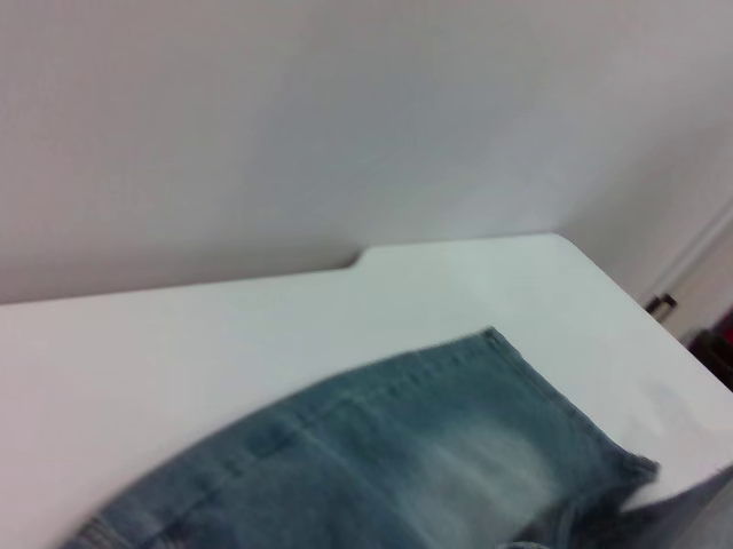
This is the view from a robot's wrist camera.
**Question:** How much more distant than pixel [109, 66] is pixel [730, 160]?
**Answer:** about 31.9 inches

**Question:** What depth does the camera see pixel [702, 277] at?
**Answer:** about 87.0 inches

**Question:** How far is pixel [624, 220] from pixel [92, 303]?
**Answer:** about 33.5 inches

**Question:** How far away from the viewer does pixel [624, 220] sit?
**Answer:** about 41.6 inches

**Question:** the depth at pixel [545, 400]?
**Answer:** about 23.1 inches

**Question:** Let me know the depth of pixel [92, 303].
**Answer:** about 16.8 inches

